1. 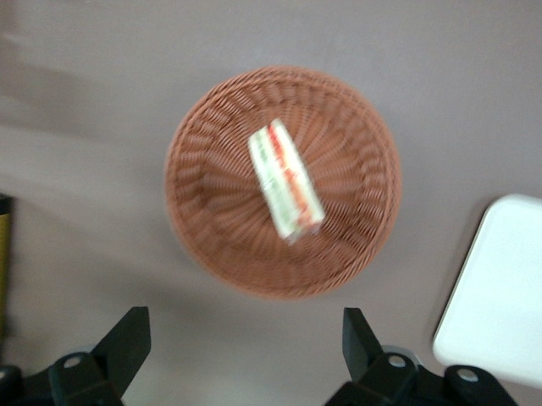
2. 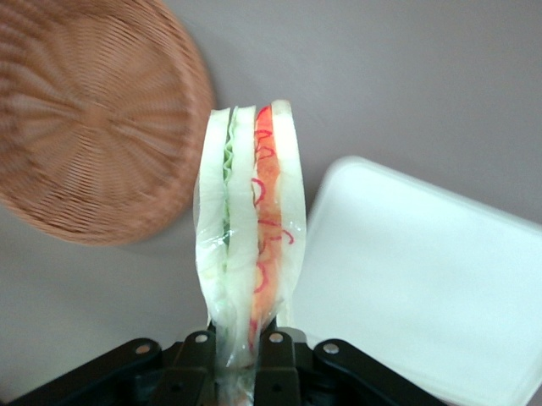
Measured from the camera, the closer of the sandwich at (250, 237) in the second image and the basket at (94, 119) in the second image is the sandwich.
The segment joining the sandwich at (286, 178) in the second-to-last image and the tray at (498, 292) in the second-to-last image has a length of 37.0 centimeters.
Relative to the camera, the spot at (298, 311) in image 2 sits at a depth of 44.5 centimeters.
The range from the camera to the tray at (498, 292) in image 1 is 47.7 centimeters.
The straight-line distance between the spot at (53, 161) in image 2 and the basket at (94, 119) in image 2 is 7.7 centimeters.
